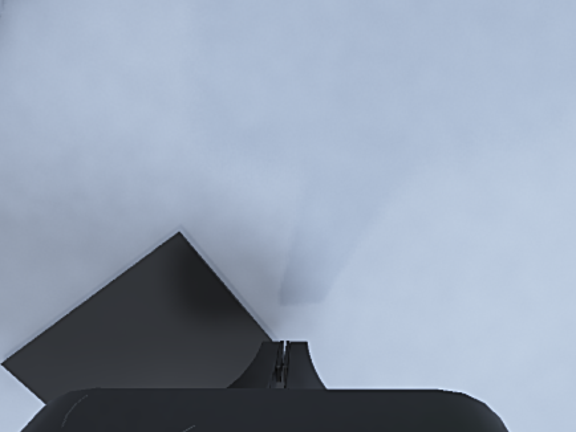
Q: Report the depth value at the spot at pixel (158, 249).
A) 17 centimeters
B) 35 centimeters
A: A)
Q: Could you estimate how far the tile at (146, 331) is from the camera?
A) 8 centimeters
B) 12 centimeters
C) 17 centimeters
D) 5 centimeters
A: C)
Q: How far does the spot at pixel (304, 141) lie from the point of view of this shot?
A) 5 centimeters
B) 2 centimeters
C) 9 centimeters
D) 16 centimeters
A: D)
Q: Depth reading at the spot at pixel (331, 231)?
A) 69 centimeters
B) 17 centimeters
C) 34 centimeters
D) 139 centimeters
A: B)
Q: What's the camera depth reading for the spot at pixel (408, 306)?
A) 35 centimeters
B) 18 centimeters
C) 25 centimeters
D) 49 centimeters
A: B)
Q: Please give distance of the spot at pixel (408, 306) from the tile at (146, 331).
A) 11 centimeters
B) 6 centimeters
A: A)
